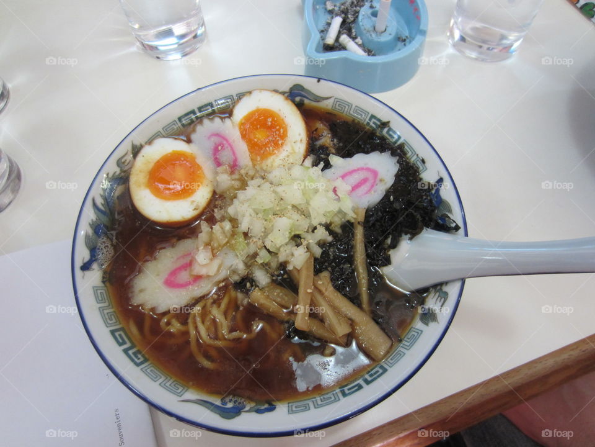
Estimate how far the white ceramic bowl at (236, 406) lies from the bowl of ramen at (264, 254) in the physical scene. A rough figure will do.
Around 0.08 metres.
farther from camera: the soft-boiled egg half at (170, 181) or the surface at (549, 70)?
My answer is the surface at (549, 70).
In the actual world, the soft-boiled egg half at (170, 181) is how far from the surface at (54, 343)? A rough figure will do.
That's roughly 0.11 metres.
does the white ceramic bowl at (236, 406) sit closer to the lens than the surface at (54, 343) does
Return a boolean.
True
